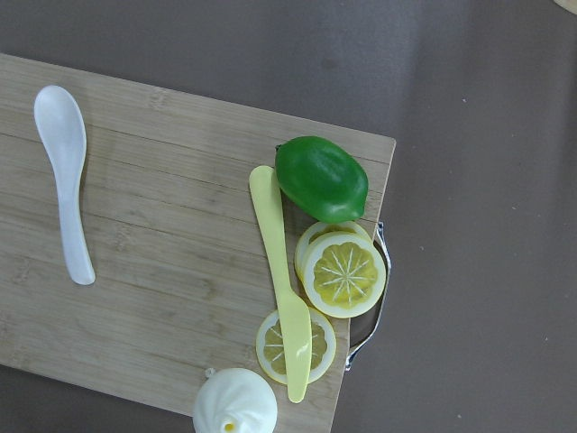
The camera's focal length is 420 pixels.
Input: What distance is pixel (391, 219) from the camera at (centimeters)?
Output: 32 centimeters
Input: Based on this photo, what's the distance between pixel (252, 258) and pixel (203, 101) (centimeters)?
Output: 13 centimeters
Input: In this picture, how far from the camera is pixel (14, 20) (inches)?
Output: 14 inches
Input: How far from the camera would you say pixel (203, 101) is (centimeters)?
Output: 32 centimeters
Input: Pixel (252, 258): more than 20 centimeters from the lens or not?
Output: yes
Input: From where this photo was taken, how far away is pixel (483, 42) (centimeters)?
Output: 33 centimeters
